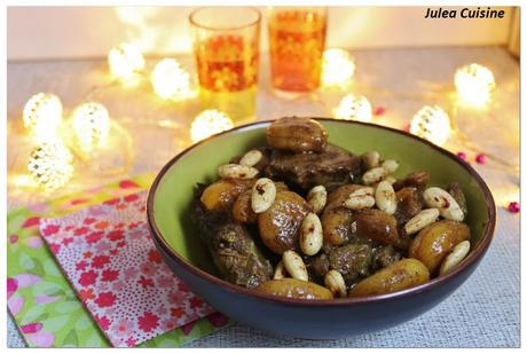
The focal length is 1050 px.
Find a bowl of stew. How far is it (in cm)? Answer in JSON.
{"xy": [319, 223], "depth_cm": 57.5}
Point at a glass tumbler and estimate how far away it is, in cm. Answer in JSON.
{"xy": [227, 59], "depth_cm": 81.1}
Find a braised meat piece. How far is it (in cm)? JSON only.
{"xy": [314, 167], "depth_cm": 61.4}
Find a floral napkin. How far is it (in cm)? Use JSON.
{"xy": [120, 272], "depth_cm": 63.8}
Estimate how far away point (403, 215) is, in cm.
59.7
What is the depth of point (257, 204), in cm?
57.8
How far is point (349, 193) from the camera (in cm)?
59.8
